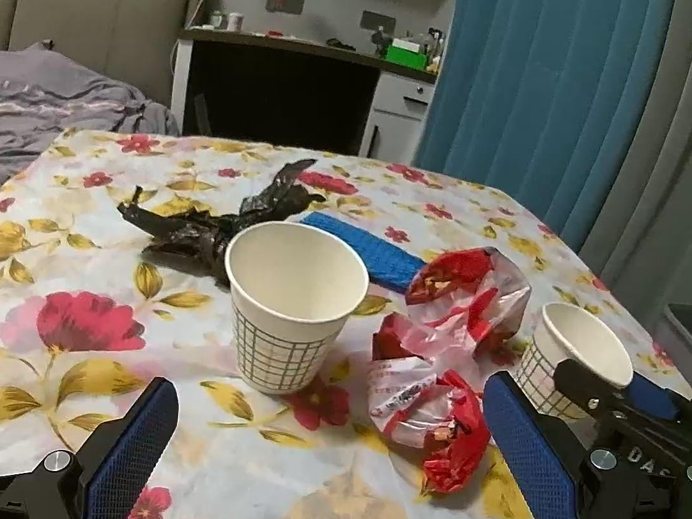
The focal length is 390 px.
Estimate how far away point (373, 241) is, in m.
0.37
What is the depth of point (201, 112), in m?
1.42
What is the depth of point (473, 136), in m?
1.06
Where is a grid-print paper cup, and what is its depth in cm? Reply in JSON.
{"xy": [298, 280], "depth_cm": 21.6}
